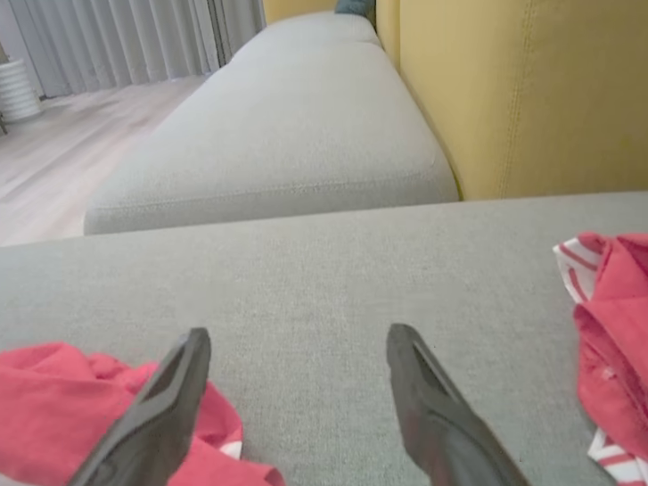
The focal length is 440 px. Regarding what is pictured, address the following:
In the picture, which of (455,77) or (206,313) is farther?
(455,77)

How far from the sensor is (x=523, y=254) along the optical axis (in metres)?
0.332

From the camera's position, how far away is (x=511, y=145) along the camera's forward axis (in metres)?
0.539

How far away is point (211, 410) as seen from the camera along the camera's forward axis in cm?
20.6

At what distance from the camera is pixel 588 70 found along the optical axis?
18.70 inches

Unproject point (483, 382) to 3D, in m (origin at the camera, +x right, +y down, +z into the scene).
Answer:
(0.084, 0.073, 0.228)

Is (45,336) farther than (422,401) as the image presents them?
Yes

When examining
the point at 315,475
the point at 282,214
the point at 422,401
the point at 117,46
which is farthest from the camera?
the point at 117,46

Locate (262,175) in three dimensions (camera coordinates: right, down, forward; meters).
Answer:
(-0.087, -0.094, 0.630)

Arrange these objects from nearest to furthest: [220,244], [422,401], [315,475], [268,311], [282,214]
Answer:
[422,401] → [315,475] → [268,311] → [220,244] → [282,214]

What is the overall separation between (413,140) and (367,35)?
1.192m

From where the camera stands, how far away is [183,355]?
9.3cm

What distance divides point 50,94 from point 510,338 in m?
4.428

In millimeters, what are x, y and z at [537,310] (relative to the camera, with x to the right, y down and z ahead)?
(129, 42, 272)

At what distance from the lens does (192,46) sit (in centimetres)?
357.7

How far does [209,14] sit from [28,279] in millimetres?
3544

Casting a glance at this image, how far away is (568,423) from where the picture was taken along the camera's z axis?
205 millimetres

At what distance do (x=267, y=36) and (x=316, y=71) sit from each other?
1085 mm

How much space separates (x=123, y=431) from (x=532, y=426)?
0.645 ft

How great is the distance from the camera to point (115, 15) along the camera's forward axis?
11.382 ft

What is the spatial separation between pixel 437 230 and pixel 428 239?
0.017 m

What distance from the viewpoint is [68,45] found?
140.22 inches

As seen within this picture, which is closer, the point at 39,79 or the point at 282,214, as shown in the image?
the point at 282,214
